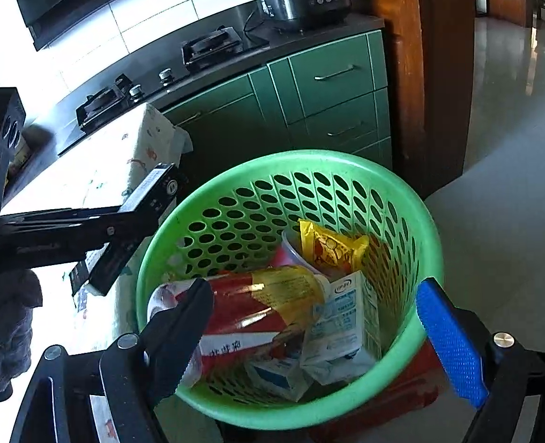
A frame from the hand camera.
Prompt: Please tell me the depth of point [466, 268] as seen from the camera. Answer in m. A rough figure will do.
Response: Estimated at 0.87 m.

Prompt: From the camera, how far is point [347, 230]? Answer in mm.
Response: Looks like 343 mm.

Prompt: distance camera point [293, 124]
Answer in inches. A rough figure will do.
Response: Close to 34 in.

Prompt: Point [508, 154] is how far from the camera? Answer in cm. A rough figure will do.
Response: Estimated at 112 cm.

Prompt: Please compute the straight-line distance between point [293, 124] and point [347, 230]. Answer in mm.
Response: Looks like 607 mm.

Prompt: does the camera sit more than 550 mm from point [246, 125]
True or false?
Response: true

